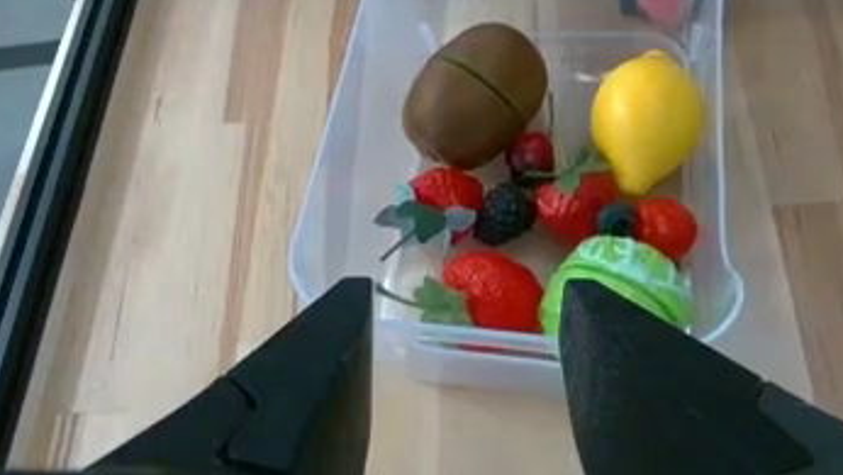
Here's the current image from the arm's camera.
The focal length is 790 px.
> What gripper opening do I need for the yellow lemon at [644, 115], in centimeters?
4.3 centimeters
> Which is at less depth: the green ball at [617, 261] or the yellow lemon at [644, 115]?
the green ball
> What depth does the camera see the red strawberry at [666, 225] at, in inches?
11.5 inches
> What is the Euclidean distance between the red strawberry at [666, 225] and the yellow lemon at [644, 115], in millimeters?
42 millimeters
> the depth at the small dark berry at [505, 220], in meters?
0.313 meters
